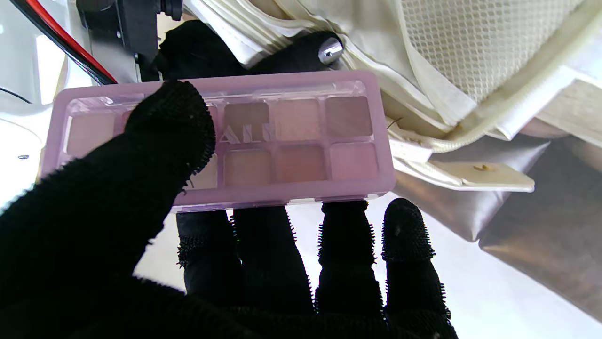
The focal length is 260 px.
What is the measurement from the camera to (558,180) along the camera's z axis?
39.6 centimetres

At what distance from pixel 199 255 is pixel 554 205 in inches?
20.81

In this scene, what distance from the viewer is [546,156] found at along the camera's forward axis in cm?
40.4

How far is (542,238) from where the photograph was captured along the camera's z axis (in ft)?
1.298

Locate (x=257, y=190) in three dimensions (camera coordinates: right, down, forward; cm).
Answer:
(-1.5, 0.5, 10.3)

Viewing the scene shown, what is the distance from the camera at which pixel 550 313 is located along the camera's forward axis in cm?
38.6

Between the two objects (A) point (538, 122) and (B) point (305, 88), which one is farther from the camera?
(A) point (538, 122)

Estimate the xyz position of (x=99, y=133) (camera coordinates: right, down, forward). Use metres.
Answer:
(-0.084, -0.019, 0.110)

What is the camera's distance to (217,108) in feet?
0.368

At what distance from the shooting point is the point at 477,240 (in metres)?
0.426

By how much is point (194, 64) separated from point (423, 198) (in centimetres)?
42.8

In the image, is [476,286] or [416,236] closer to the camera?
[416,236]

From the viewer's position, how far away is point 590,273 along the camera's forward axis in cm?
37.3

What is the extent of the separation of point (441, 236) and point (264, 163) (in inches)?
17.55

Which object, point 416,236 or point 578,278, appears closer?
point 416,236

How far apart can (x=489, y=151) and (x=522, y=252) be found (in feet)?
0.554

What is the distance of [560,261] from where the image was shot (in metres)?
0.386

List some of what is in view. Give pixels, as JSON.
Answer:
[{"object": "lilac eyeshadow palette", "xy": [281, 141]}, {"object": "mesh pocket", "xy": [475, 43]}]
